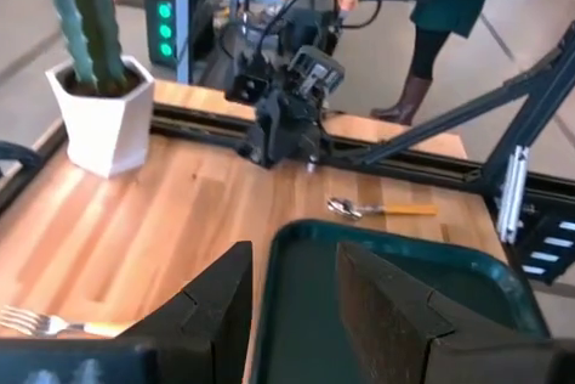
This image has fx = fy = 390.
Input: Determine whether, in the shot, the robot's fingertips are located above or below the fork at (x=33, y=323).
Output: above
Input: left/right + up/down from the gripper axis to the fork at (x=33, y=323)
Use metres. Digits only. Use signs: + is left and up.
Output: (0.268, -0.232)
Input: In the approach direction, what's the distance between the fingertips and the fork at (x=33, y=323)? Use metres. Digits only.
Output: 0.261
